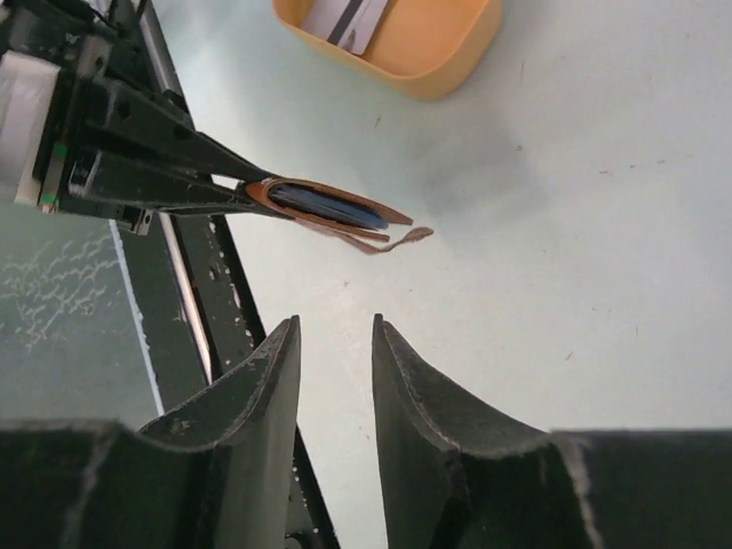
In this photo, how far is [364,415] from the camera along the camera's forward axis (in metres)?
0.373

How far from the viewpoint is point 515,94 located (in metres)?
0.355

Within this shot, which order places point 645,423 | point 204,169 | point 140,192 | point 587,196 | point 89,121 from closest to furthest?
1. point 89,121
2. point 140,192
3. point 204,169
4. point 645,423
5. point 587,196

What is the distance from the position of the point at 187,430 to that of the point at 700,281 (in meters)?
0.313

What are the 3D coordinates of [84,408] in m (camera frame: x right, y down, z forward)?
(-0.300, 0.143, 0.505)

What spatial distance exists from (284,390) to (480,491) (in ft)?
0.199

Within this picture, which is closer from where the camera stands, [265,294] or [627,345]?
[627,345]

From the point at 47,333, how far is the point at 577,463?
646 millimetres

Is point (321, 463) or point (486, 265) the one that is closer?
point (486, 265)

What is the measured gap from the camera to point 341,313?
392 mm

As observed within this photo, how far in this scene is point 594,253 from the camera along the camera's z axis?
320mm

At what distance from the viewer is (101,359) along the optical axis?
0.503 meters

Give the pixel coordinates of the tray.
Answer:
(431, 52)

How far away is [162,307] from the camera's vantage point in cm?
47.2

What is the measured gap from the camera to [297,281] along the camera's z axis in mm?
415

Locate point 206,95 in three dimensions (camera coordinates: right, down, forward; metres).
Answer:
(-0.163, -0.182, 0.493)

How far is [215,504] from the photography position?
50mm

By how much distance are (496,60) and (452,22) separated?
0.049 metres
